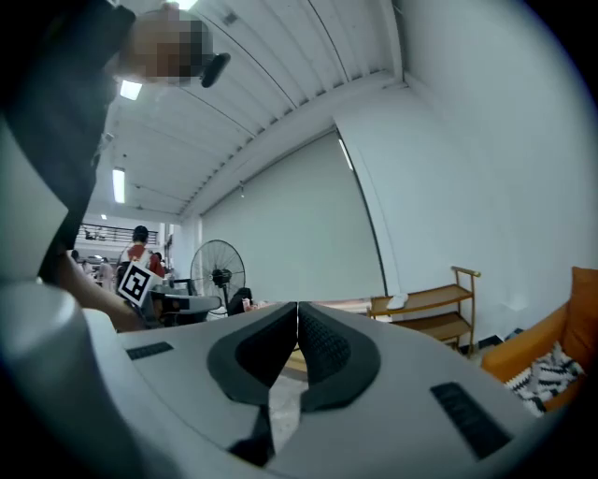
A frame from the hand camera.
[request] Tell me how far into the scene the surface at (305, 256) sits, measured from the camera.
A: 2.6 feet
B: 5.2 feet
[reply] B
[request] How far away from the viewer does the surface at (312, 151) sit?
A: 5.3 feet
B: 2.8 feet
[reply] A
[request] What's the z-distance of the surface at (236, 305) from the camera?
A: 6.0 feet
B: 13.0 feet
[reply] A
